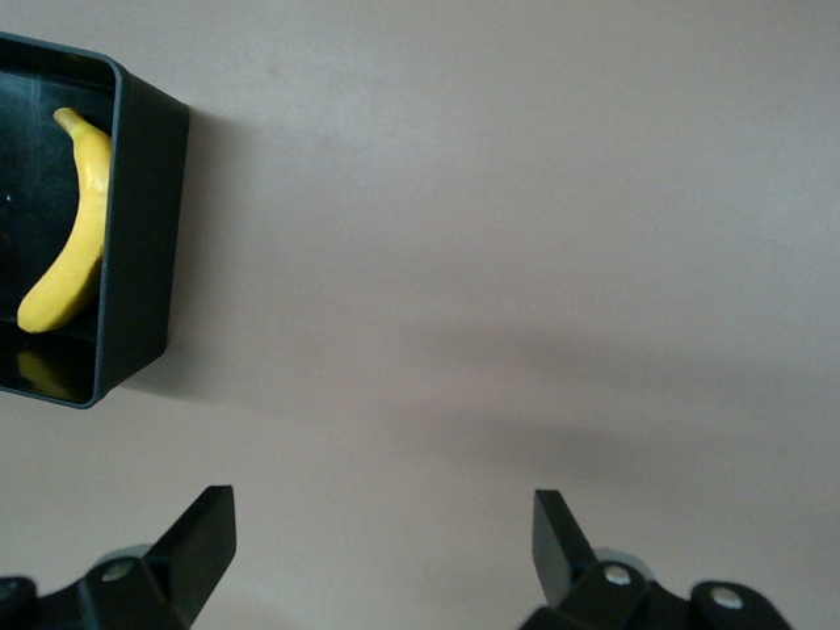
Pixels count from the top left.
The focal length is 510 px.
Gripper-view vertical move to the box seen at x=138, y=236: up
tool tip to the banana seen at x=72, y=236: 38.3 cm
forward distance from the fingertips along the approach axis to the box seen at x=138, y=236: 22.6 cm
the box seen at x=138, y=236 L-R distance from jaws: left 19.9 cm
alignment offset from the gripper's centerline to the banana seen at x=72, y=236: left 26.9 cm, then up 9.6 cm
